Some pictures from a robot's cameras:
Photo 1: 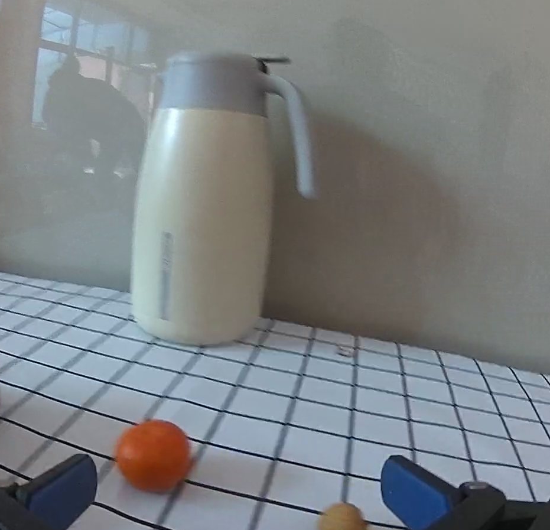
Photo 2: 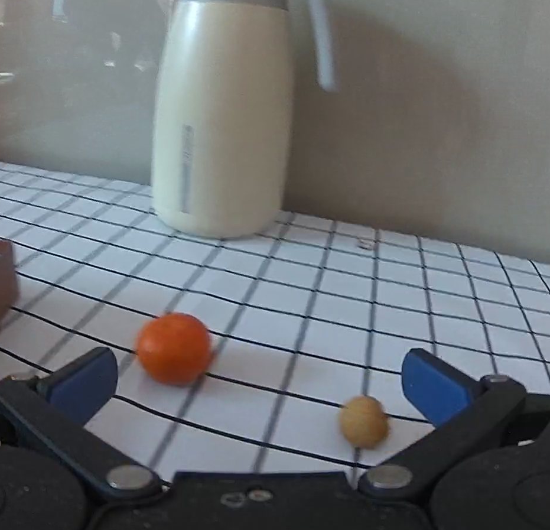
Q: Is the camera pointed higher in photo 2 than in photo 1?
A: No
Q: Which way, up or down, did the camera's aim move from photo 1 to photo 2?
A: Down
